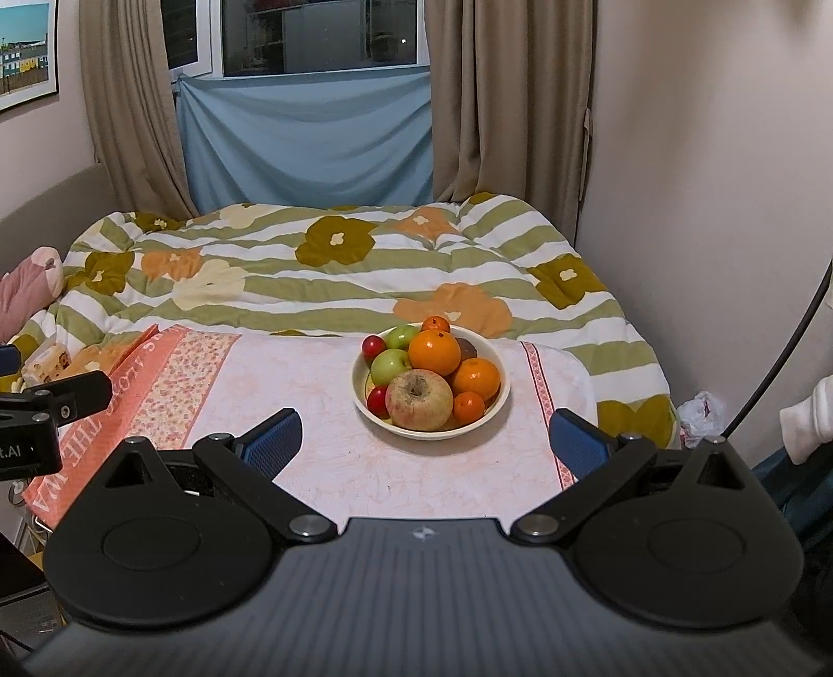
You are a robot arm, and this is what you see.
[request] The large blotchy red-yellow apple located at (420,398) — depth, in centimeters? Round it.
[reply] 40 cm
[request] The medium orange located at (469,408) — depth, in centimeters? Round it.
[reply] 42 cm
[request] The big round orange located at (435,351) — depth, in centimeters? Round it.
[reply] 45 cm
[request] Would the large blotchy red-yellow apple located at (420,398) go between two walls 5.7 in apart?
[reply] yes
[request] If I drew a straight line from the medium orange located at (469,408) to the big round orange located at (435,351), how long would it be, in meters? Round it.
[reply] 0.08 m
